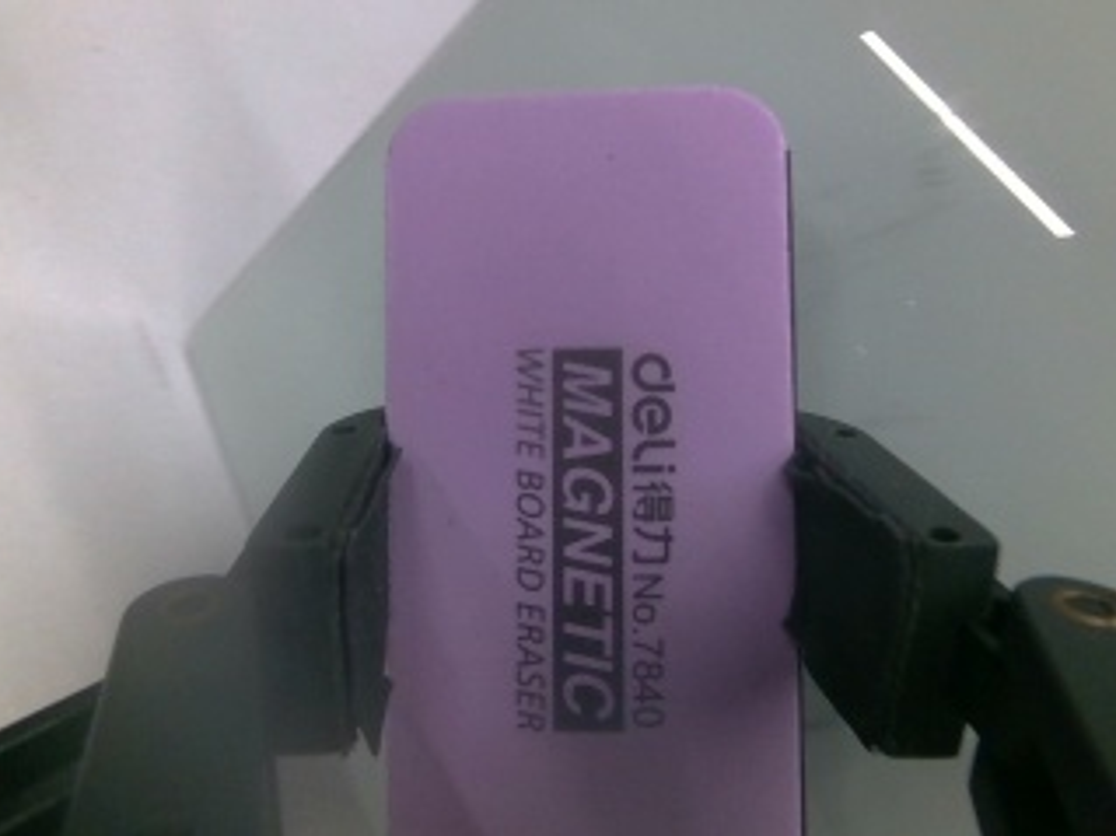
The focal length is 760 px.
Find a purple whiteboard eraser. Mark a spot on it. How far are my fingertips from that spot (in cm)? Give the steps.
Where the fingertips would meet: pixel (576, 463), depth ~ 11.2 cm
Purple whiteboard eraser: pixel (596, 701), depth ~ 8.0 cm
Forward = object depth - fingertip depth = 8.0 - 11.2 = -3.2 cm
Right of the fingertips ~ 0.0 cm
Down from the fingertips ~ 2.3 cm
Total distance = sqrt(forward**2 + right**2 + down**2) = sqrt((-3.2)**2 + 0.0**2 + 2.3**2) = 3.9 cm
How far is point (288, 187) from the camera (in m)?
0.245
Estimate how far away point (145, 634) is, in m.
0.061
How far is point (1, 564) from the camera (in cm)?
15.2
